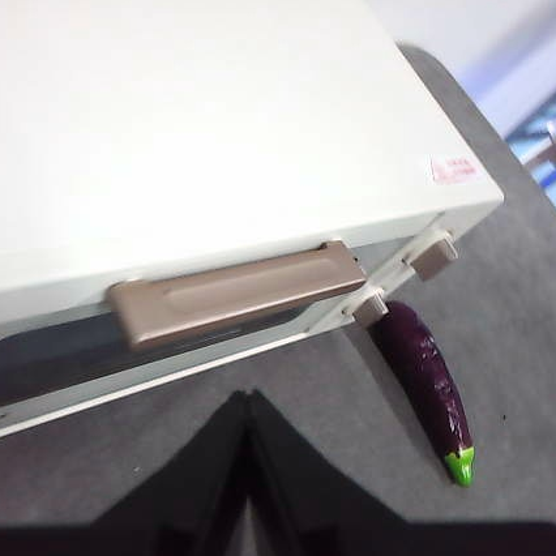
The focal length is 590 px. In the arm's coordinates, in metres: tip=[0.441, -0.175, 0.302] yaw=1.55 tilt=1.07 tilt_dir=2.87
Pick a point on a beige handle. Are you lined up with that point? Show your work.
Beige handle: at (234, 291)
Where the gripper would land, going straight down: (141, 537)
Gap right in the image ≈ 0.031 m
Gap up in the image ≈ 0.106 m
Image right, in the arm's axes = (cos(yaw), sin(yaw)) = (cos(1.55), sin(1.55)) = (0.021, 1.000)
Image up, in the arm's axes = (-sin(yaw), cos(yaw)) = (-1.000, 0.021)
Move = gap right × image right + gap up × image up = 0.031 × (0.021, 1.000) + 0.106 × (-1.000, 0.021) = (-0.105, 0.033) m
New position = tip + move = (0.441, -0.175) + (-0.105, 0.033) = (0.336, -0.142) m
Length of the move = √((-0.105)² + 0.033²) = 0.110 m
Lined up (within 0.02 m)? 0.110 ≥ 0.02, so no
